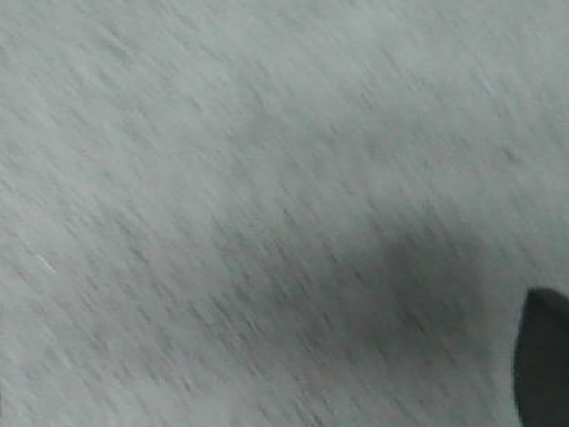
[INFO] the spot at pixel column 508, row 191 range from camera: 34.4cm.
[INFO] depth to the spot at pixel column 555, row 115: 35.7cm.
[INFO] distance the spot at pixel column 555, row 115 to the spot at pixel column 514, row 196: 4.5cm.
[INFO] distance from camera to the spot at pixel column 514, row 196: 34.5cm.
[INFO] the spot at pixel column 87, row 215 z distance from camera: 31.4cm.
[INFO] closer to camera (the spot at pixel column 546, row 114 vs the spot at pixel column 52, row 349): The spot at pixel column 52, row 349.
